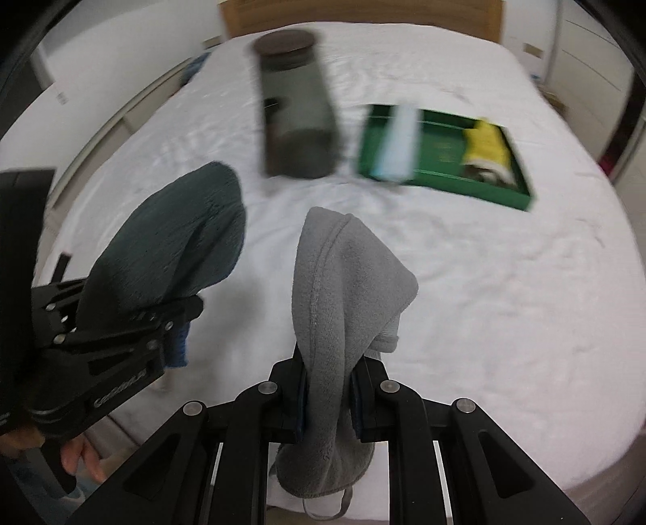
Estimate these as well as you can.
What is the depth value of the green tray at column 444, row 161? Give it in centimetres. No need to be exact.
34
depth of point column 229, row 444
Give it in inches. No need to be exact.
2
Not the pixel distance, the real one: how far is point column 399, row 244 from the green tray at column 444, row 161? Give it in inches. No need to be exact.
7
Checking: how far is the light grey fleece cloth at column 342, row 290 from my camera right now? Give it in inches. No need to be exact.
4
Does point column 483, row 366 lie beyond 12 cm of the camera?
yes
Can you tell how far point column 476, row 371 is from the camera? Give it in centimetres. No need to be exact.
22
